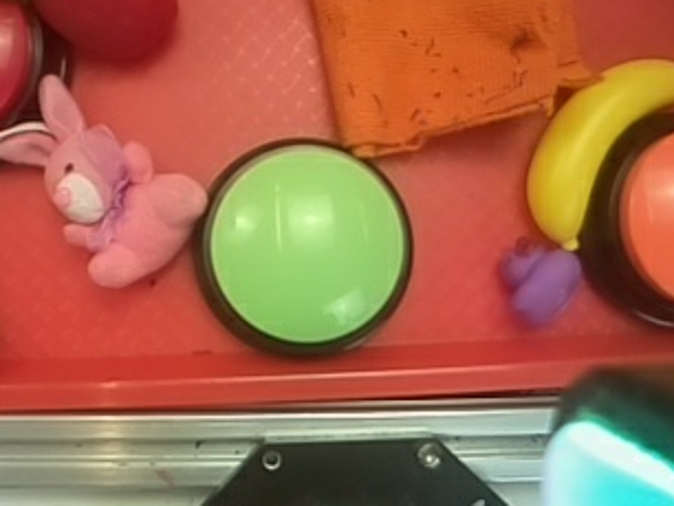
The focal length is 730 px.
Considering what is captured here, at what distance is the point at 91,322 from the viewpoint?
298mm

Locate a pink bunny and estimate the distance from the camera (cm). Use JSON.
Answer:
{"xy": [115, 199], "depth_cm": 27.8}

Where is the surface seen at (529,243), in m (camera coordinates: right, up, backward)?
(0.079, 0.004, -0.303)

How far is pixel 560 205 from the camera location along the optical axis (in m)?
0.293

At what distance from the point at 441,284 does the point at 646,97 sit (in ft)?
0.360

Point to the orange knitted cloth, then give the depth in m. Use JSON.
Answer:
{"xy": [446, 14], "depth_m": 0.293}

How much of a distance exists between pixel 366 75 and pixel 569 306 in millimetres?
126

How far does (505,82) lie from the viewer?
0.286 m

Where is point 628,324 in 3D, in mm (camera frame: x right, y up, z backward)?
(121, -30, -309)

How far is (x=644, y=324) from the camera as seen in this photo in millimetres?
309

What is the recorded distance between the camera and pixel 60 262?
11.70 inches

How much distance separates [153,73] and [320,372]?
0.142m

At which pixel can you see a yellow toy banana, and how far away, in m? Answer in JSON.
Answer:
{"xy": [600, 144], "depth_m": 0.288}

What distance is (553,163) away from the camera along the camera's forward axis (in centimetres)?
29.2

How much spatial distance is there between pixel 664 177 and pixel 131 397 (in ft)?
0.737

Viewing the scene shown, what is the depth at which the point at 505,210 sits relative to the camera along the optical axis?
30.9 cm

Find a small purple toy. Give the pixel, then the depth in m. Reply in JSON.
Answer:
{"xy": [538, 278], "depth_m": 0.287}

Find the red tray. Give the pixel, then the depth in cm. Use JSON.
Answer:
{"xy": [340, 375], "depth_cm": 29.3}

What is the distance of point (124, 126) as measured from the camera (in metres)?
0.295
